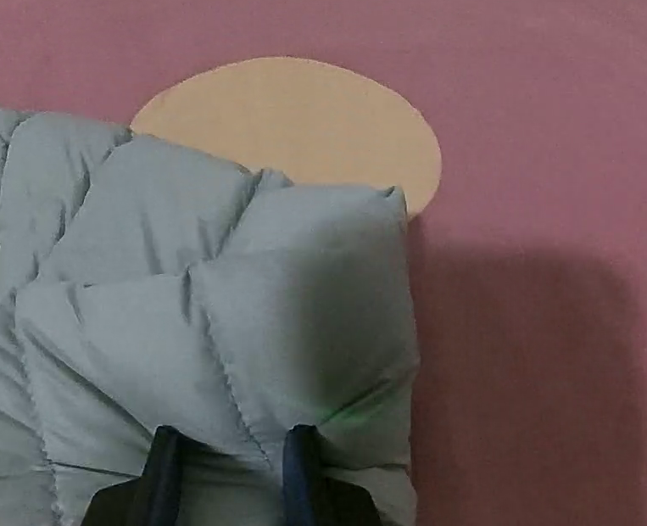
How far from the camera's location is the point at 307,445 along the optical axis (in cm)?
10.0

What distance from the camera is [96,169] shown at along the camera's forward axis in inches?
5.64

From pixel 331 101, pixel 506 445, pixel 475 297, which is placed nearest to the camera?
pixel 506 445

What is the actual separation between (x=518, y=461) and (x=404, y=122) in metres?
0.128

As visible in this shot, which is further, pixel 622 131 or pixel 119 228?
pixel 622 131

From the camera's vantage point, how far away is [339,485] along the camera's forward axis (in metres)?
0.091

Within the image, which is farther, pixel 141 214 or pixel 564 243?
pixel 564 243

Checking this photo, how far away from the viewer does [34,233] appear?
13.1 centimetres

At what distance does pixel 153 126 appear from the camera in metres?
0.190

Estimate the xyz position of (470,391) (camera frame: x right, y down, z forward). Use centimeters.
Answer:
(4.0, 3.3, 13.3)

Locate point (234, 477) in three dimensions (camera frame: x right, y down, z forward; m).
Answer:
(-0.018, 0.044, 0.102)

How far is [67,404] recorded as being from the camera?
104 mm

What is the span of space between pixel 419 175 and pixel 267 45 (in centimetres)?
9.9

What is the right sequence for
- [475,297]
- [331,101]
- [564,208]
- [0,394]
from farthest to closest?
[331,101], [564,208], [475,297], [0,394]

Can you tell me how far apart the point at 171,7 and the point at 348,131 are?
13.7cm

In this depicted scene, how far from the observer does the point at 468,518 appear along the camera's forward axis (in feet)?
0.372

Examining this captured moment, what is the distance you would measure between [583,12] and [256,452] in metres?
0.331

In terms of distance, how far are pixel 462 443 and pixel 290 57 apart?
17.2cm

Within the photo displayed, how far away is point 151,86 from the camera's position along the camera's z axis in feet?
0.673

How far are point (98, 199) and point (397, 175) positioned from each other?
97 mm

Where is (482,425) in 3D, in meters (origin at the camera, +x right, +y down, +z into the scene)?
(0.042, 0.040, 0.128)

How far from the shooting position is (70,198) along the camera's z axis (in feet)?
0.451

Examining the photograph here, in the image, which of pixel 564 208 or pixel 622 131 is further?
pixel 622 131
